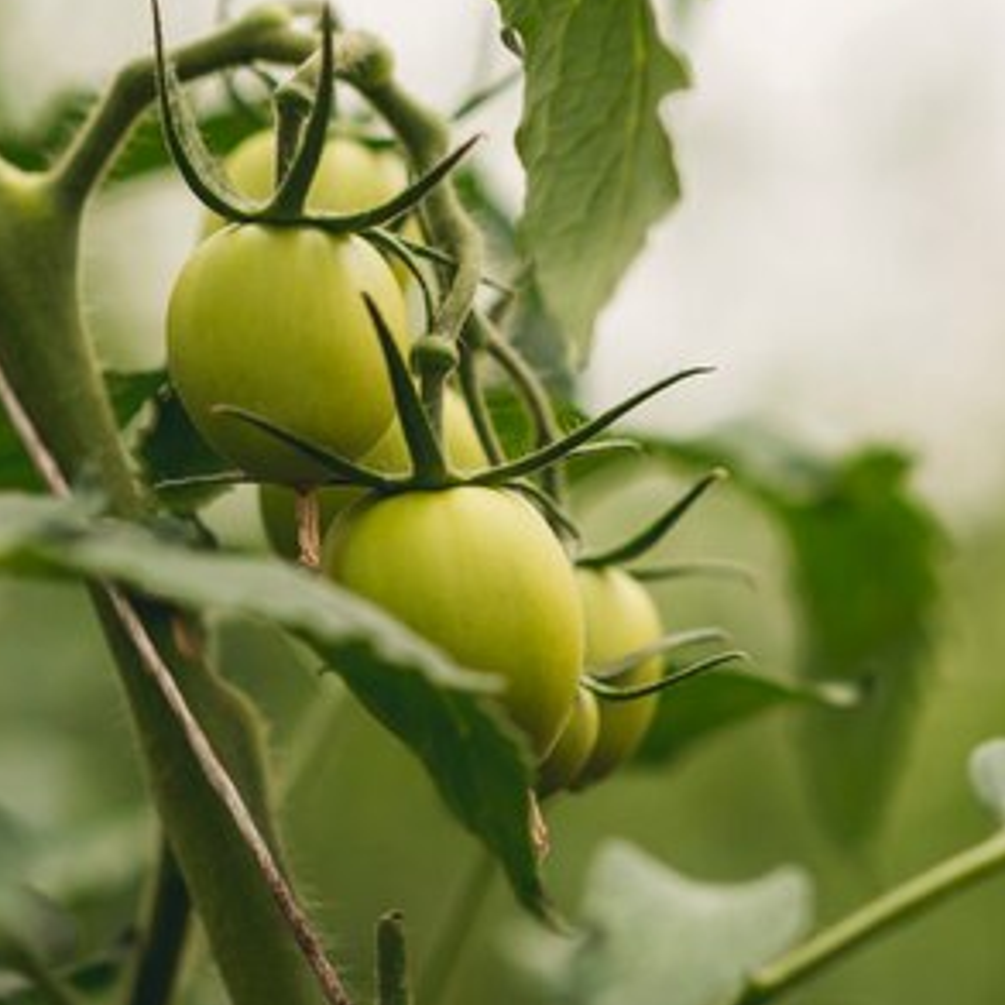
depth reading for the tomato cluster: 0.533 m
the green tomato located at (475,591) depth: 0.531 m
the tomato calyx located at (293,159) distance from lens: 0.541 m
